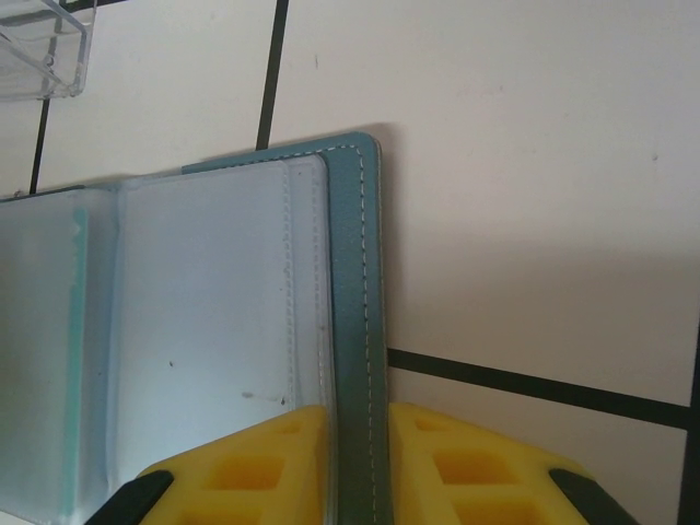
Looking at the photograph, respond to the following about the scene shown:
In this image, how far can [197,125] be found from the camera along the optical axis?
0.411 ft

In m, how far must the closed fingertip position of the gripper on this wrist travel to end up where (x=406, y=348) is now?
0.020

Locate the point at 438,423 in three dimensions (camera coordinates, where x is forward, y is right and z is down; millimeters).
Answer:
(79, 16, 29)

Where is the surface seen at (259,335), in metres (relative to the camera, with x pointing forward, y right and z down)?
(0.098, -0.020, 0.015)

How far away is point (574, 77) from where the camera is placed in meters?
0.085

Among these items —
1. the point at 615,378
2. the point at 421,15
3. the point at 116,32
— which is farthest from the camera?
the point at 116,32

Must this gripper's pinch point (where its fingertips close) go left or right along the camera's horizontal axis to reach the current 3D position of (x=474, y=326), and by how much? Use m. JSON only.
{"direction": "right", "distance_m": 0.024}

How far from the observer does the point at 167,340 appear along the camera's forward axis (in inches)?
4.27

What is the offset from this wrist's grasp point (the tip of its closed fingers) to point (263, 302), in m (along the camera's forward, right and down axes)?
(0.005, -0.022, -0.026)

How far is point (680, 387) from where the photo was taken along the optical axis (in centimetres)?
7.5

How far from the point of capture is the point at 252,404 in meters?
0.097

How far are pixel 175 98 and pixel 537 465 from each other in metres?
0.132

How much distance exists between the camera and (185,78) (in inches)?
5.07

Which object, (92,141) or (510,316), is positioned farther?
(92,141)

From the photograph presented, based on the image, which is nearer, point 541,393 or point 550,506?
point 550,506

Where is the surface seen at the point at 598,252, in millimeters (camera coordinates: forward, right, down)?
(81, 47, -3)

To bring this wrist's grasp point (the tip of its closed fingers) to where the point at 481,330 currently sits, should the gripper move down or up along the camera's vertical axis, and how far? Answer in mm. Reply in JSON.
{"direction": "up", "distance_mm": 21}

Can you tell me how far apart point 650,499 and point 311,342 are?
6.8 cm

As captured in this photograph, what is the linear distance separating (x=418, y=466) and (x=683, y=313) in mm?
54

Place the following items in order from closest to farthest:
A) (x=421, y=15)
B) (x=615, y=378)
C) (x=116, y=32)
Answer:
(x=615, y=378) < (x=421, y=15) < (x=116, y=32)

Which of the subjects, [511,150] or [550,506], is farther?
[511,150]

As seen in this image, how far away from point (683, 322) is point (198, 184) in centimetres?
10.6

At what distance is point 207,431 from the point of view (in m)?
0.101

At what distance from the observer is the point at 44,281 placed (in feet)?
0.432

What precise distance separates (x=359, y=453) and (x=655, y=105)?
0.294 feet

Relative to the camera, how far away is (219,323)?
0.102 meters

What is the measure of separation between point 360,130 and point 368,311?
4.4 centimetres
